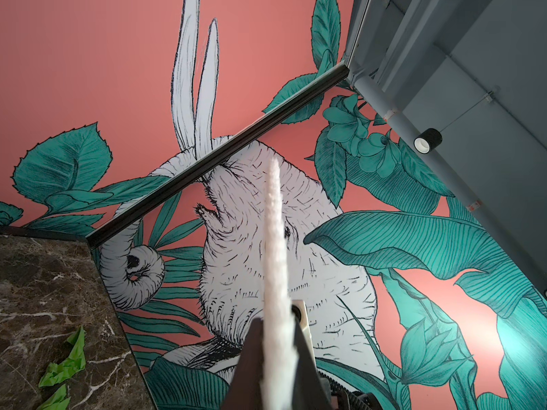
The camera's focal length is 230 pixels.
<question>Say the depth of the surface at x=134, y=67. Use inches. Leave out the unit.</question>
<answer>15.8</answer>
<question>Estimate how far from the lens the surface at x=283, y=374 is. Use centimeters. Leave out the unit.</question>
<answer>7.2</answer>
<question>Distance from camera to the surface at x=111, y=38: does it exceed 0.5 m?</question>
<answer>no</answer>
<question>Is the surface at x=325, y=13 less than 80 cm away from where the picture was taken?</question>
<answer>yes</answer>
